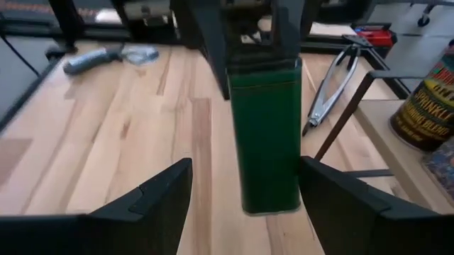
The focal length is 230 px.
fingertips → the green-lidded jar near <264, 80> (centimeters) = 4
